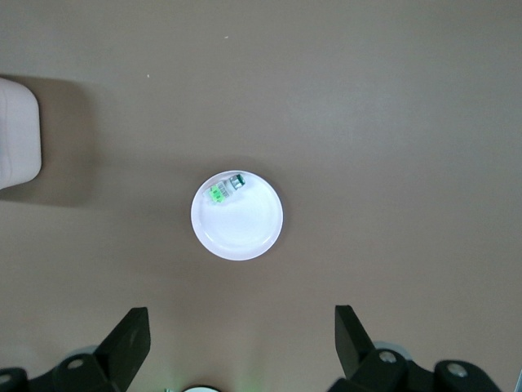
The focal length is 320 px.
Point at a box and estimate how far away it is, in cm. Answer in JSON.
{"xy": [16, 131], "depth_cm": 56.3}
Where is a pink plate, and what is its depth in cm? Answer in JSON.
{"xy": [241, 233], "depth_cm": 65.2}
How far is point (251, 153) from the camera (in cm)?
62.3
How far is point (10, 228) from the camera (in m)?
0.69
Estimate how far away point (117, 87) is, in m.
0.61
